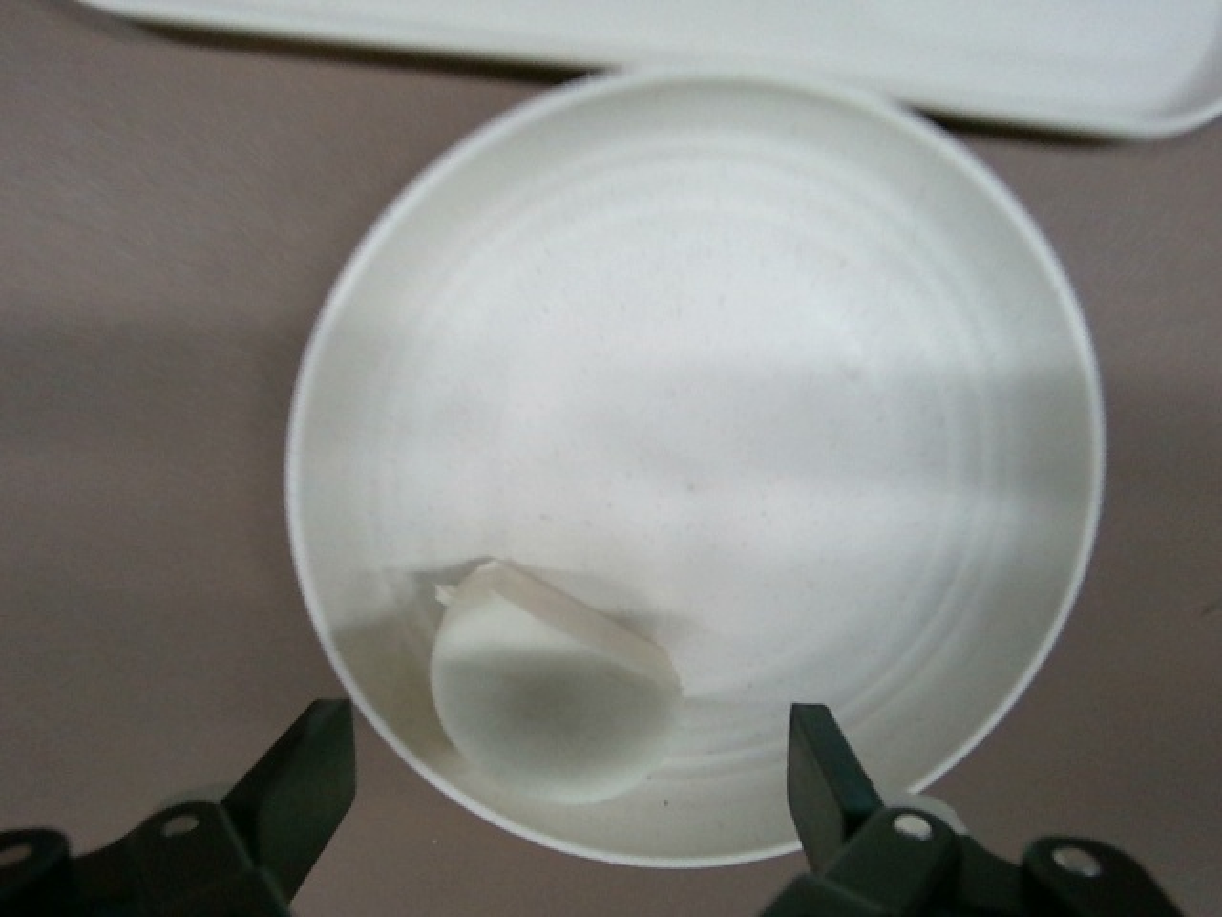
<question>For a close-range photo scan at the same distance, which of the plate at <764, 384> or the bun at <548, 700> would take fewer shots to cover completely?
(A) the plate
(B) the bun</question>
<answer>(B) the bun</answer>
<question>Which one would leave more free room on a small plate if set down on it, the bun at <548, 700> or the plate at <764, 384>?
(A) the plate
(B) the bun</question>
<answer>(B) the bun</answer>
